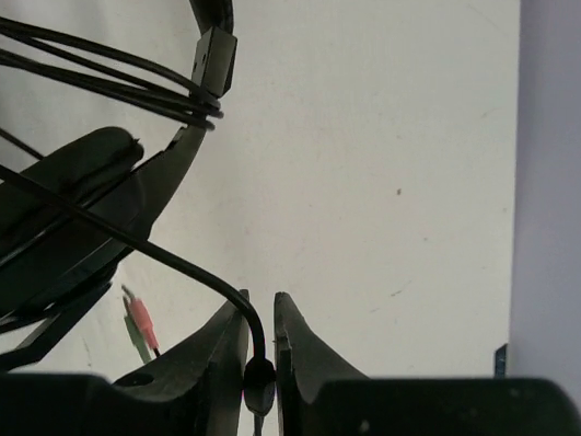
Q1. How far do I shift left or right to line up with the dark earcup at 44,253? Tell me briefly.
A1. From here, 71 mm to the left.

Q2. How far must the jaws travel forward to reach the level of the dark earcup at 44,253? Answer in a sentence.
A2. The dark earcup at 44,253 is 7 mm ahead.

